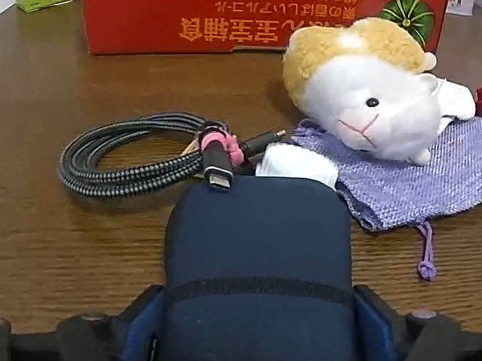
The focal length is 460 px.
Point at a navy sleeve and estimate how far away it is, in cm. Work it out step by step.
Position in the image: (257, 264)
Edges: (167, 298), (353, 300)
Size in the image = sqrt((353 - 167)^2 + (300 - 298)^2) = 186 px
Physical size: about 5.6 cm
Depth = focal length * physical size / size in the image = 460 * 5.6 / 186 = 13.8 cm
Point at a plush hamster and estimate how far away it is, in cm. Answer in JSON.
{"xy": [361, 91], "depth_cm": 23.6}
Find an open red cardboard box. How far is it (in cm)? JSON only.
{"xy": [249, 9], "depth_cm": 37.2}
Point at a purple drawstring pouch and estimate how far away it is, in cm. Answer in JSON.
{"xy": [441, 172], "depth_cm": 24.7}
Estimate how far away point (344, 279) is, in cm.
14.0
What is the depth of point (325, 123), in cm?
25.6
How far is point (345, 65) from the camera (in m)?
0.252
